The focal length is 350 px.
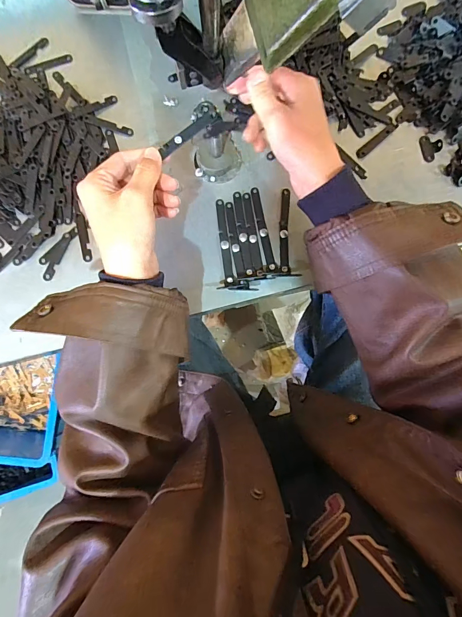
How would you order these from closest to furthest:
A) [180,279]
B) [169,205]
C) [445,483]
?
1. [445,483]
2. [169,205]
3. [180,279]

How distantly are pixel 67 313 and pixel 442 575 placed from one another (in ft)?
0.862

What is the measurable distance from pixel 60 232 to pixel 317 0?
11.55 inches

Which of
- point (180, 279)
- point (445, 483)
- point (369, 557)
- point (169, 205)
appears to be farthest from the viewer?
point (180, 279)

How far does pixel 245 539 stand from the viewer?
20.1 cm

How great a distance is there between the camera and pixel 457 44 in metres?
0.378

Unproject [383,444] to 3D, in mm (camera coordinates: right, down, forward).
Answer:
(108, 96, 252)

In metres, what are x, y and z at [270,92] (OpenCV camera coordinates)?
(0.031, -0.169, 0.277)

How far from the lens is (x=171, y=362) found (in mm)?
293

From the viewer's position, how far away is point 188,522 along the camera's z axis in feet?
0.736

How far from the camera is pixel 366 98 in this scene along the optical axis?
14.90 inches

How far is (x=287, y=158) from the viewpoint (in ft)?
0.909

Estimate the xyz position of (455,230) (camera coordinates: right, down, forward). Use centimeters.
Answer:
(15.8, -5.4, 24.9)

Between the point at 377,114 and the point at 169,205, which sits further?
the point at 377,114

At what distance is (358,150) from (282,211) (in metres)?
0.107

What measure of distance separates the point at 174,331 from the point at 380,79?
1.150ft

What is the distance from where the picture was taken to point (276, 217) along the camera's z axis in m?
0.364

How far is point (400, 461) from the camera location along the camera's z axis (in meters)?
0.235

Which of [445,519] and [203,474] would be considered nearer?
[445,519]

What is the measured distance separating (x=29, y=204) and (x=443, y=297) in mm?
384

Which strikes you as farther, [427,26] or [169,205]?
[427,26]

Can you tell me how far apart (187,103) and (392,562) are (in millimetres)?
418

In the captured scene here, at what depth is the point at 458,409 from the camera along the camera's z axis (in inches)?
9.95
